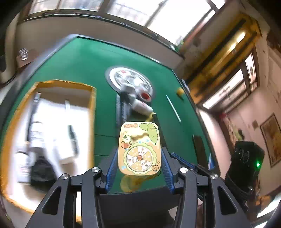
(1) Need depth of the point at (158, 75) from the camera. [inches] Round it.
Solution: I'd say 24 in.
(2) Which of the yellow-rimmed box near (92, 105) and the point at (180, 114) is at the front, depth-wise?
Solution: The yellow-rimmed box near (92, 105), I think.
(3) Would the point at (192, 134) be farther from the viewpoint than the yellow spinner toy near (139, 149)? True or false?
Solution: True
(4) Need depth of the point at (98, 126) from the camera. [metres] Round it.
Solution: Roughly 0.26 m.
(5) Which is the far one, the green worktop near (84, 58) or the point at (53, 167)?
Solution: Farther: the green worktop near (84, 58)
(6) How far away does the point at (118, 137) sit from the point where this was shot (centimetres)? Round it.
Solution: Its depth is about 27 cm.
